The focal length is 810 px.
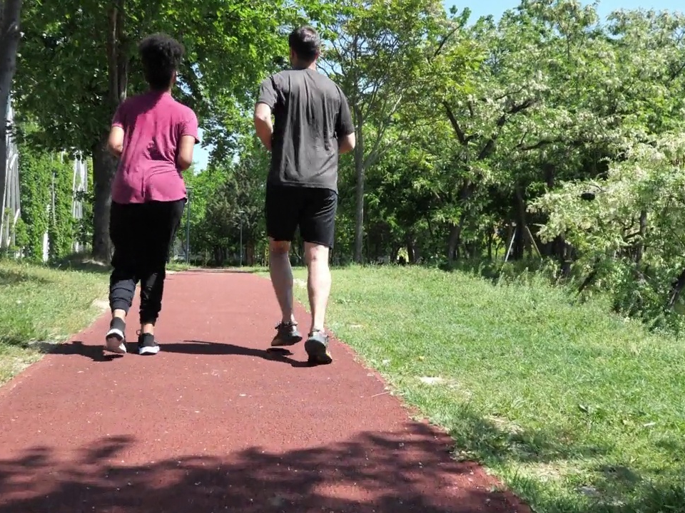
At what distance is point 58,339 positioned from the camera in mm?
5709

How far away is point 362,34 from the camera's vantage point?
24.0 m

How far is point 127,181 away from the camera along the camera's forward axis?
489 centimetres

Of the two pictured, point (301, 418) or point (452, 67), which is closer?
point (301, 418)

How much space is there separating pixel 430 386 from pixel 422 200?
2915 centimetres

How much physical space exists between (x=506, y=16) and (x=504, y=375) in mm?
28570

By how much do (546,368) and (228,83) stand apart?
14.4 m

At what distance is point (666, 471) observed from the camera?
125 inches

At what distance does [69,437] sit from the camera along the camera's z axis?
330cm

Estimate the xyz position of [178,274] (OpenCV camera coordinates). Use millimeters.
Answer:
(-3377, 374, 16655)

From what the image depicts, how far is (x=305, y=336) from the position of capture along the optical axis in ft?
19.9

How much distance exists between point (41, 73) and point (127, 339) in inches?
505

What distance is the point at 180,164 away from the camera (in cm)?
502

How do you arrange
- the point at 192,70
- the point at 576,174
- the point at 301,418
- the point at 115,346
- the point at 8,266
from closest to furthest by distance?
1. the point at 301,418
2. the point at 115,346
3. the point at 8,266
4. the point at 192,70
5. the point at 576,174

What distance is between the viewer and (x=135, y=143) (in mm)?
4921

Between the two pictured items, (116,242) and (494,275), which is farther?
(494,275)

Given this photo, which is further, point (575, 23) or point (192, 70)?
point (575, 23)

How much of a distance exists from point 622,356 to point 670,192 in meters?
8.83

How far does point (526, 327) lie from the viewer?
7.95 metres

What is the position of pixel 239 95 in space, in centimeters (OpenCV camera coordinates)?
(-251, -394, 1973)

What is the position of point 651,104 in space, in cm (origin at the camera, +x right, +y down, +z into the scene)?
(914, -451, 2366)

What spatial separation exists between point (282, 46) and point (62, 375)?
16.1 metres

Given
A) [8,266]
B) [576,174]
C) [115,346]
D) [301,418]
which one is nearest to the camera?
[301,418]
